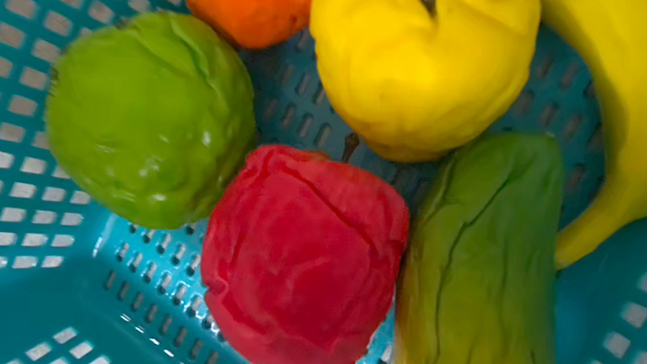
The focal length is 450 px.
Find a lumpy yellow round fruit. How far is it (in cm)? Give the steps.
Pixel: (424, 33)
Edges: (309, 21), (532, 58)
Apparent size = sqrt((532 - 309)^2 + (58 - 21)^2) = 226 px
Actual size ≈ 6.6 cm
Depth = focal length * actual size / apparent size = 450 * 6.6 / 226 = 13.1 cm
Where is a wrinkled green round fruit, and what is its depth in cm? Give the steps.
Pixel: (152, 117)
Edges: (92, 197), (208, 26)
Apparent size = sqrt((208 - 92)^2 + (197 - 26)^2) = 207 px
Actual size ≈ 6.8 cm
Depth = focal length * actual size / apparent size = 450 * 6.8 / 207 = 14.8 cm
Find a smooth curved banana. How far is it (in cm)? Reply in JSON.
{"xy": [641, 48], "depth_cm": 13.4}
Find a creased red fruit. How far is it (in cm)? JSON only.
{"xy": [302, 260], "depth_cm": 13.1}
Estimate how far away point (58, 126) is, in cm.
15.1
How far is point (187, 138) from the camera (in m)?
0.147
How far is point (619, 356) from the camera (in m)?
0.140
